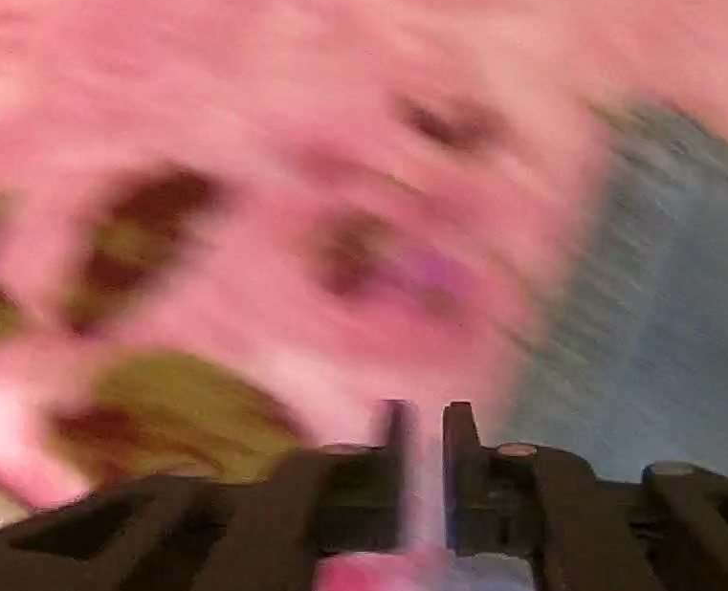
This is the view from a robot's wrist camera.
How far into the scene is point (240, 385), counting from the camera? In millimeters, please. 193 mm.
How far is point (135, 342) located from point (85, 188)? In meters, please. 0.058 m.
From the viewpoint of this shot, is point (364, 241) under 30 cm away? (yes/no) Yes.
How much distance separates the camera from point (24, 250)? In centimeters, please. 21.4 cm.
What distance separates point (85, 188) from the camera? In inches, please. 8.7 in.
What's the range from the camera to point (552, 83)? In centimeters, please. 22.7 cm.
